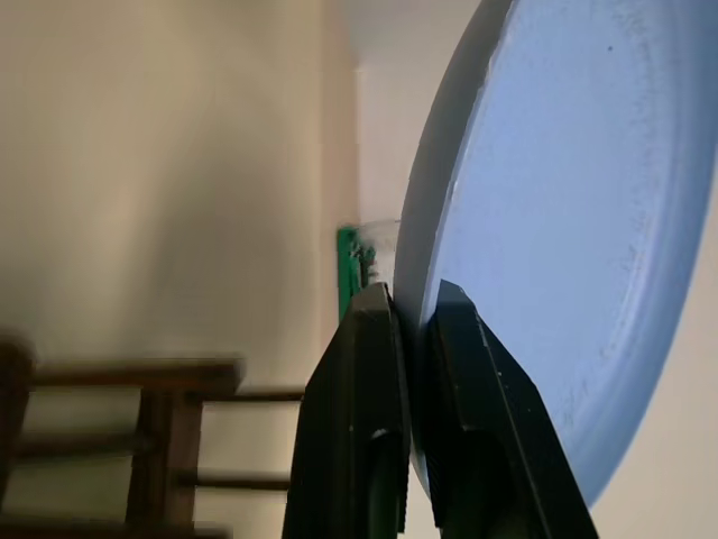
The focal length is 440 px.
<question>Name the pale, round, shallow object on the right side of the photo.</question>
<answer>A plate</answer>
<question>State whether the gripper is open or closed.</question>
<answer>Closed, gripping a rim</answer>
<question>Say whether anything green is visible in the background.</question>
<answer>Yes, there is a green object in the background.</answer>
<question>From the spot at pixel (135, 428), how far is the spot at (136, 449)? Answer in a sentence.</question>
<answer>It comes to 0.011m.</answer>
